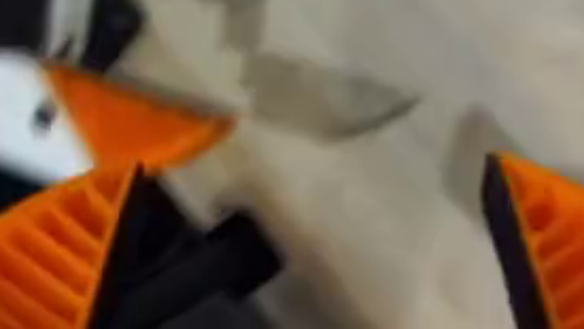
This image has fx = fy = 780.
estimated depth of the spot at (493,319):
42.1 cm.
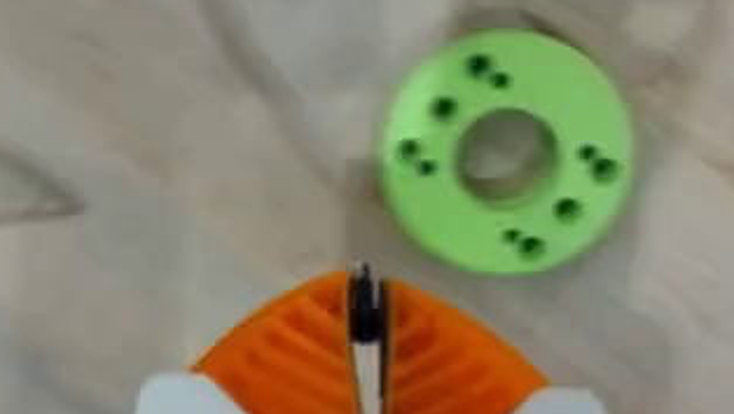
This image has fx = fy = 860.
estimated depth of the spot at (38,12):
30.4 cm.
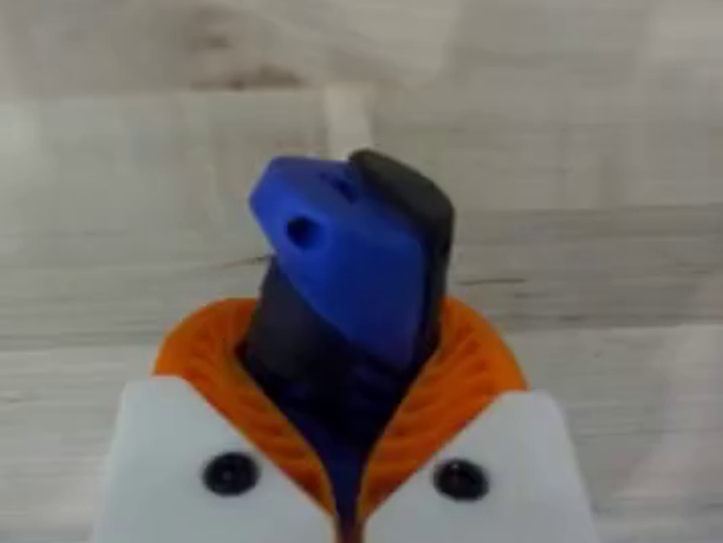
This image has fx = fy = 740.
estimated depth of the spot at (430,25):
22.9 cm.
